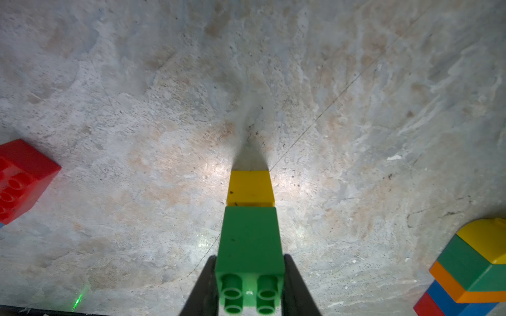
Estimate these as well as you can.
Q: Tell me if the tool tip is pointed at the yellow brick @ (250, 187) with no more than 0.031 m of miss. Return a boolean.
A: true
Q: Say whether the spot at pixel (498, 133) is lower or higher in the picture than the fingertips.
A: higher
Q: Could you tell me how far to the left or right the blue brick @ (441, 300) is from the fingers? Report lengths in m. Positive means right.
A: +0.226
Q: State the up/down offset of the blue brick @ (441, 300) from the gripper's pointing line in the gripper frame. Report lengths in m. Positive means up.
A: -0.142
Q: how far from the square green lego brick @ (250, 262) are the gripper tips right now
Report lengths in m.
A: 0.016
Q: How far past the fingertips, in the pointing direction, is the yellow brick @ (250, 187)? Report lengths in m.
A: 0.045
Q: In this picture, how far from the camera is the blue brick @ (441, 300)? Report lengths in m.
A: 0.208
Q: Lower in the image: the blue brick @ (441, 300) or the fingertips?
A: the blue brick @ (441, 300)
